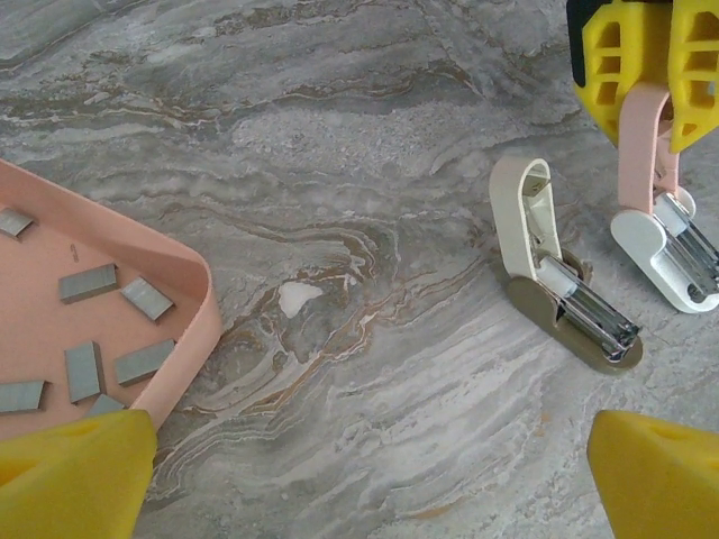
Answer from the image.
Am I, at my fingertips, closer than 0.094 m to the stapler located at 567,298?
No
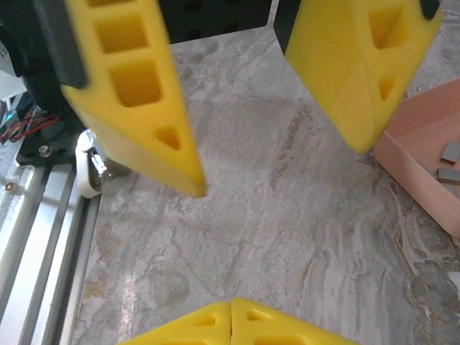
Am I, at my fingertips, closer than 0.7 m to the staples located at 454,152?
Yes
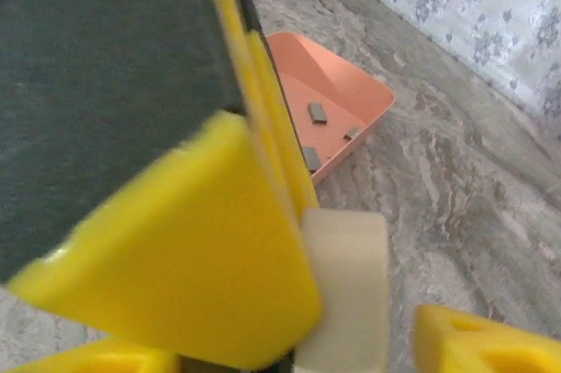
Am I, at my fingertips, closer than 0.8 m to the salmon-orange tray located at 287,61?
Yes
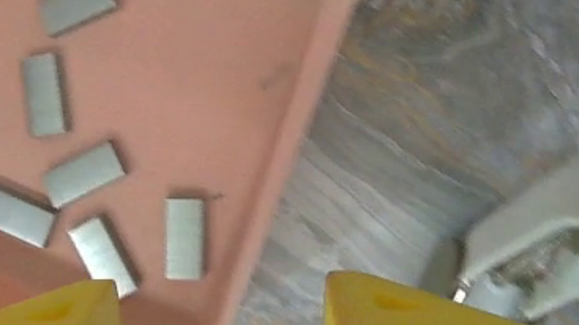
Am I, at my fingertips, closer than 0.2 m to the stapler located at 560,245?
Yes
